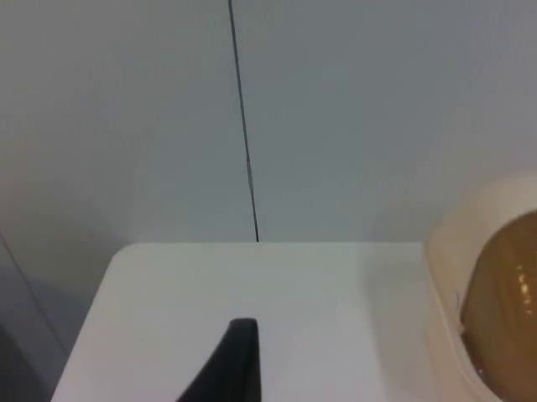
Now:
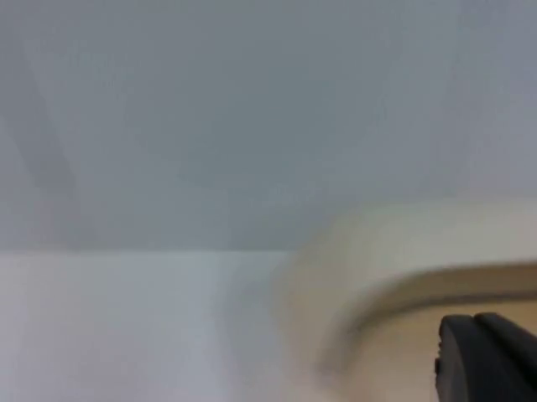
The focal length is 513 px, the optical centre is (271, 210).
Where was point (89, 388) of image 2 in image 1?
[272, 338]
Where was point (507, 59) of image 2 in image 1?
out of view
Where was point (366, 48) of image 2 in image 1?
[483, 74]
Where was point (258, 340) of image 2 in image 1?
[398, 310]
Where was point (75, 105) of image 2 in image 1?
[264, 130]
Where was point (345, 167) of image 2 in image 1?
[465, 171]
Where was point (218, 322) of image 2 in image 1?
[364, 296]
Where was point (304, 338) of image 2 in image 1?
[448, 284]
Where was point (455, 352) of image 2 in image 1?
on the gripper
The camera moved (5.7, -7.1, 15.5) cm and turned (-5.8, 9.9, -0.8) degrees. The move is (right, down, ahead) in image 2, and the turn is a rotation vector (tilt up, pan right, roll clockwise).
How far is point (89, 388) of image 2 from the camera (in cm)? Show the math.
Match in image 1: (272, 338)
Lens distortion: small
Corrected for the turn = (272, 338) rotated by (5.8, -9.9, 0.8) degrees = (182, 285)
Disparity in y = 285 − 388 = -103 px
Pixels from centre = 285 − 210 = 75 px
Depth = (focal length × move down − pixels from centre × move ahead) / disparity = (513 × (-7.1) − 75 × 15.5) / (-103) = (-3642.3 − 1162.5) / (-103) = -4804.8 / (-103) = 46.6 cm
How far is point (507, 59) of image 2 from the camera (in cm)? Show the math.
Match in image 1: out of view, so can't triangulate
Estimated depth ≈ 45.2 cm
